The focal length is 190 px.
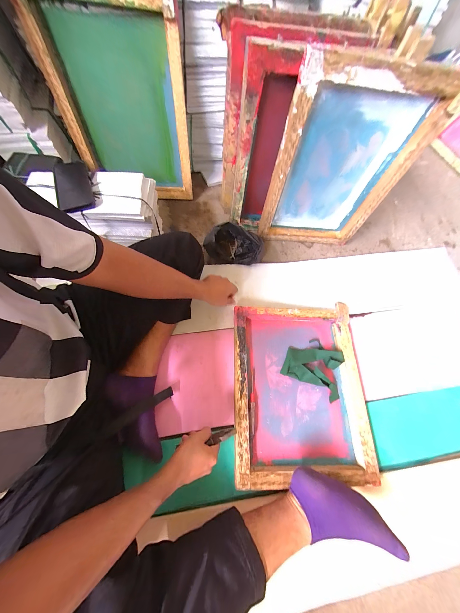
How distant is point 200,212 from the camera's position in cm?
79.4

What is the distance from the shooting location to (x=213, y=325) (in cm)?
62.4

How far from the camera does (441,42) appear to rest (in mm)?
869

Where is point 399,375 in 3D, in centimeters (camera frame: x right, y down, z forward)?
(54.7, 22.1, 62.5)

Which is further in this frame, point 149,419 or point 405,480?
point 405,480

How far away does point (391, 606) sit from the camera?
1.439 feet

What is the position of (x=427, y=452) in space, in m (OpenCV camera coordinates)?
(0.553, 0.409, 0.545)

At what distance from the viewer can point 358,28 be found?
414mm

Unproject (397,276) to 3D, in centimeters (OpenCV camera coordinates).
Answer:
(63.0, -11.1, 73.2)

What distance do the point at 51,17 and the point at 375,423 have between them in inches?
56.43

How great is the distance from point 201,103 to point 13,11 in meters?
0.45

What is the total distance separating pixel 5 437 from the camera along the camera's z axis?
23.7cm

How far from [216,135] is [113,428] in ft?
3.22

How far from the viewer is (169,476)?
0.36 m

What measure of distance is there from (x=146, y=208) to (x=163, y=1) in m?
0.42

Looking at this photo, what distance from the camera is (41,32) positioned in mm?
458

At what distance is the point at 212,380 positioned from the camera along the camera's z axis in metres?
0.58

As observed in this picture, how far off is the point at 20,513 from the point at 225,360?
458 millimetres

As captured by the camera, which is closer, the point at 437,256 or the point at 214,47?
the point at 214,47

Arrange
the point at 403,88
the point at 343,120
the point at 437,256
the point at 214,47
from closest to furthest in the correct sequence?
the point at 403,88, the point at 343,120, the point at 214,47, the point at 437,256

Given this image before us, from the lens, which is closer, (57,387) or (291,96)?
(57,387)

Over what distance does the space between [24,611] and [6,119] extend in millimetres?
934

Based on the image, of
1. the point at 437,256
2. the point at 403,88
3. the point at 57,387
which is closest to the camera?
the point at 57,387
